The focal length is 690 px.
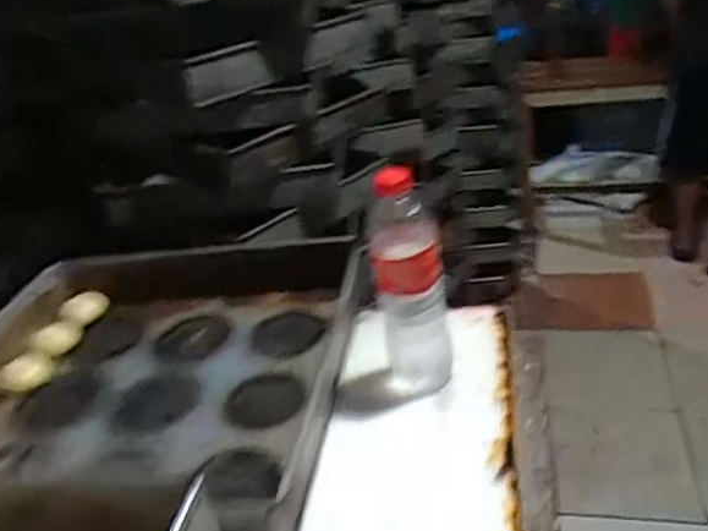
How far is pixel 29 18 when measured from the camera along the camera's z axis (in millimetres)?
1151

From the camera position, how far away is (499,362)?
0.703m

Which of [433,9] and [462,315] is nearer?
[462,315]

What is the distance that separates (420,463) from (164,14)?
775 millimetres

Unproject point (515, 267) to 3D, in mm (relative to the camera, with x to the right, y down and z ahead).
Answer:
(532, 6, 2251)

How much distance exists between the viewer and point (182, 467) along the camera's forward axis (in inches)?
25.57

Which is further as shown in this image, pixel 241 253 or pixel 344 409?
pixel 241 253

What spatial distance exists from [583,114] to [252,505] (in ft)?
8.124

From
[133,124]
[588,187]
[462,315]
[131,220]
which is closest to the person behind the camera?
[462,315]

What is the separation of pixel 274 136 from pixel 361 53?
38.1 cm

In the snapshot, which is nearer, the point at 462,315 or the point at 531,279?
the point at 462,315

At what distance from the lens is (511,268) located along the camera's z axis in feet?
7.368

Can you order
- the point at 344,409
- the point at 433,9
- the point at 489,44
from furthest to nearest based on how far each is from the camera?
the point at 489,44 → the point at 433,9 → the point at 344,409

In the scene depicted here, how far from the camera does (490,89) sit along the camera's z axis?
1947 millimetres

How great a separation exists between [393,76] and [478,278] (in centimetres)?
76.3

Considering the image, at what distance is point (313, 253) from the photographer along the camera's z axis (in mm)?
852

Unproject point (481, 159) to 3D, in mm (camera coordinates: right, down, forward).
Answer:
(395, -328, 2130)

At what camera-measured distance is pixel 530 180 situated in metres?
2.543

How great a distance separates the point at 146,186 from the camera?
1.247 metres

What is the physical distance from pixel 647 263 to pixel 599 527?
4.085 feet

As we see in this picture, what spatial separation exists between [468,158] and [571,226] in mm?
757

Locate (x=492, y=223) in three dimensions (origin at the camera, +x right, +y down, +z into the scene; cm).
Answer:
(43.3, -13.2, 214.5)

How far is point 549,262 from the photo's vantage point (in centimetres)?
244.4
